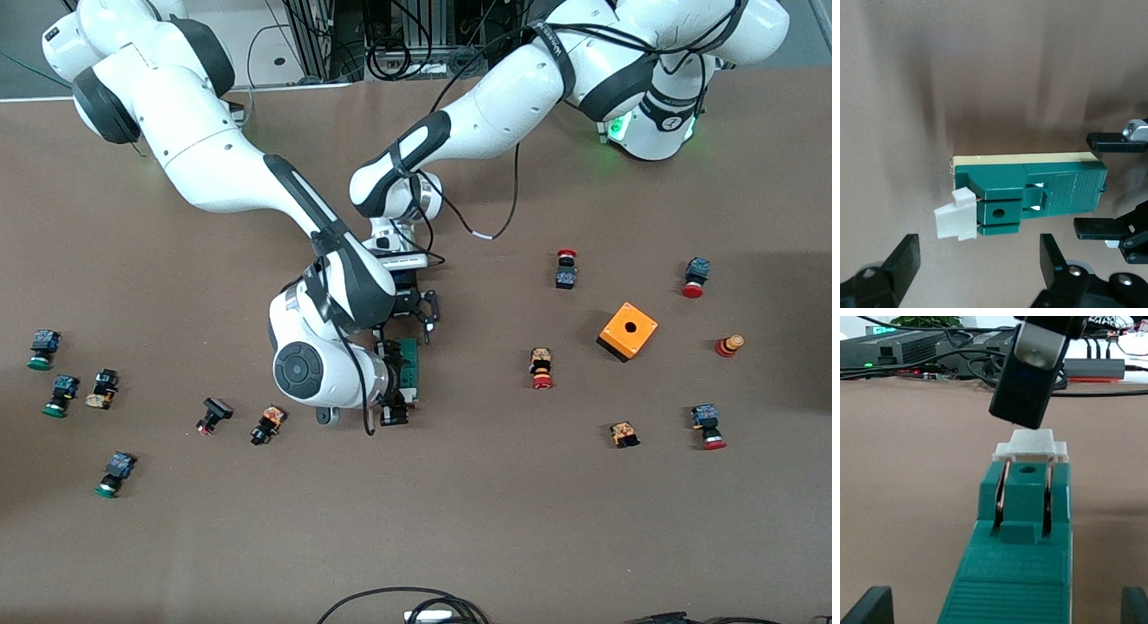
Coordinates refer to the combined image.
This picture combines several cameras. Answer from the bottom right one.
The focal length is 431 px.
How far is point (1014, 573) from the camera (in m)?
0.161
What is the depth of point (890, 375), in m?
0.673
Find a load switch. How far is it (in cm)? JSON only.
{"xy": [1009, 569], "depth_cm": 16.4}
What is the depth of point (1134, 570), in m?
0.213
